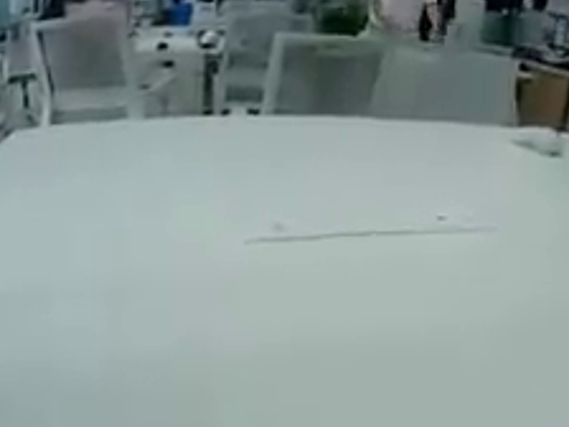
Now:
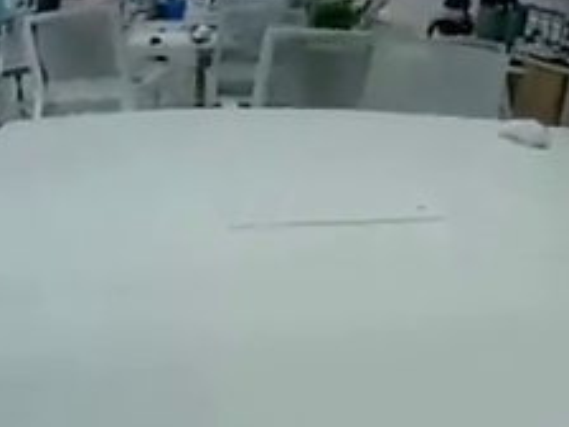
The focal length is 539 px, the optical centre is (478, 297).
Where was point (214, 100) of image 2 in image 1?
[223, 107]
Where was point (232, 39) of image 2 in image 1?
[240, 44]
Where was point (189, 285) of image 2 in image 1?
[207, 295]
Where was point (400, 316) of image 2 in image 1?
[422, 325]
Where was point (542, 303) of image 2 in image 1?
[563, 311]
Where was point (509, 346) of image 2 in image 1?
[533, 355]
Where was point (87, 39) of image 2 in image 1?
[93, 45]
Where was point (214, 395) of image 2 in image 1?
[238, 407]
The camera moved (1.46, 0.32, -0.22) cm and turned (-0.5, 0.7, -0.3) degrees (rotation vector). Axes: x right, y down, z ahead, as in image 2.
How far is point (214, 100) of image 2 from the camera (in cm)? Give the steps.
Same point in image 1: (223, 107)
Lens distortion: too large to triangulate
Depth ≈ 252.2 cm
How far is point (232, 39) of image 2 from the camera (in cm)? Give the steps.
Same point in image 1: (240, 44)
Lens distortion: too large to triangulate
Depth ≈ 251.8 cm
